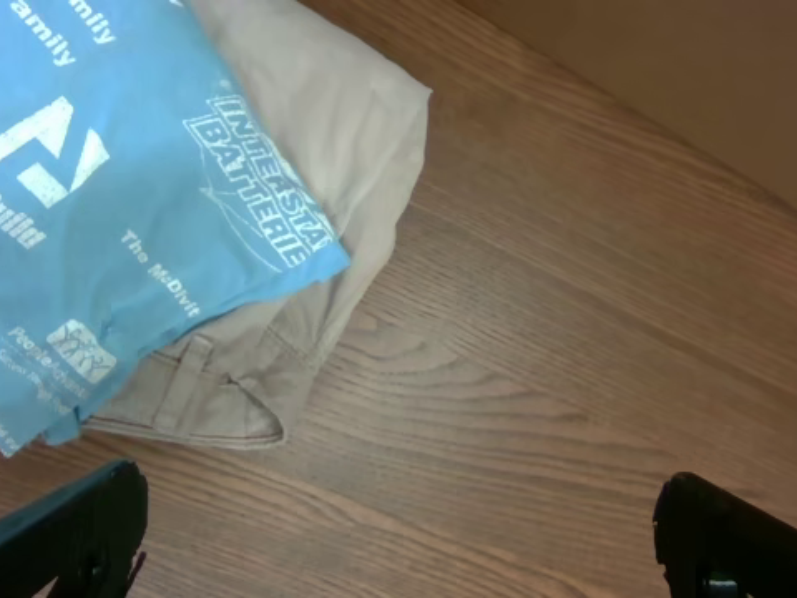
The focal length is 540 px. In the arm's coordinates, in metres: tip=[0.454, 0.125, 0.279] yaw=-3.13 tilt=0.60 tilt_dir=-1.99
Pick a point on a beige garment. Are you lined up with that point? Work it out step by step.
Beige garment: at (213, 392)
Going straight down, the gripper lands at: (293, 389)
Error right in the picture ≈ -0.045 m
Error up in the picture ≈ -0.001 m
Picture right, in the arm's axes = (cos(yaw), sin(yaw)) = (cos(-3.13), sin(-3.13)) = (-1.000, -0.012)
Picture up, in the arm's axes = (-sin(yaw), cos(yaw)) = (0.012, -1.000)
Move = error right × picture right + error up × picture up = -0.045 × (-1.000, -0.012) + (-0.001) × (0.012, -1.000) = (0.045, 0.002) m
Goal = tip + move = (0.454, 0.125) + (0.045, 0.002) = (0.499, 0.127) m
Distance to move = √(0.045² + 0.002²) = 0.045 m
Lined up (within 0.02 m)? 0.045 ≥ 0.02, so no
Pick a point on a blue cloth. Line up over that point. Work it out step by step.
Blue cloth: at (95, 208)
Going straight down, the gripper lands at: (293, 389)
Error right in the picture ≈ -0.101 m
Error up in the picture ≈ 0.091 m
Picture right, in the arm's axes = (cos(yaw), sin(yaw)) = (cos(-3.13), sin(-3.13)) = (-1.000, -0.012)
Picture up, in the arm's axes = (-sin(yaw), cos(yaw)) = (0.012, -1.000)
Move = error right × picture right + error up × picture up = -0.101 × (-1.000, -0.012) + 0.091 × (0.012, -1.000) = (0.102, -0.090) m
Goal = tip + move = (0.454, 0.125) + (0.102, -0.090) = (0.556, 0.035) m
Distance to move = √(0.102² + (-0.090)²) = 0.136 m
Lined up before moving (within 0.02 m)? 0.136 ≥ 0.02, so no
